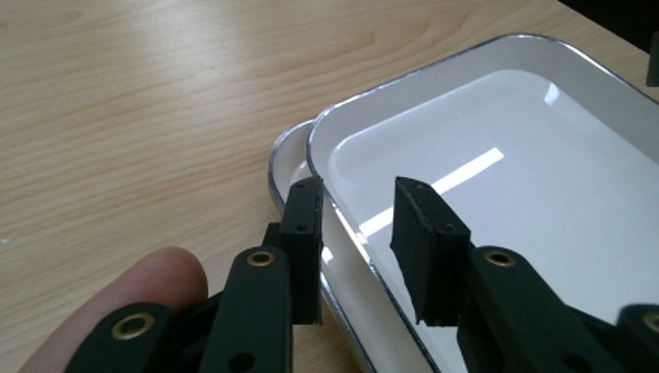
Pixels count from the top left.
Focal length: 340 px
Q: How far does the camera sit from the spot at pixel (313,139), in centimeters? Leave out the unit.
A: 16
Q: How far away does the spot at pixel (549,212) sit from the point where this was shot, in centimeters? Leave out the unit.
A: 16
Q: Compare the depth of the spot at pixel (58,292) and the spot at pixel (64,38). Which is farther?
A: spot at pixel (64,38)
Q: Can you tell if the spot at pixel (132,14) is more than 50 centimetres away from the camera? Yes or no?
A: no
